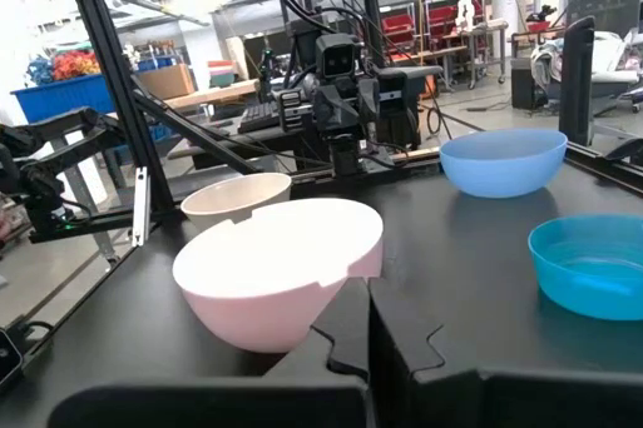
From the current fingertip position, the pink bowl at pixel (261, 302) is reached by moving 5.0 centimetres to the left, 9.4 centimetres down and 15.4 centimetres forward.
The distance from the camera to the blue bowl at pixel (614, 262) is 38.2 centimetres.
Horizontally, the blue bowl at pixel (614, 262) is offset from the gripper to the right.
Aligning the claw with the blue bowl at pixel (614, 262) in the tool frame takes 27.2 centimetres to the right and 11.0 centimetres down.
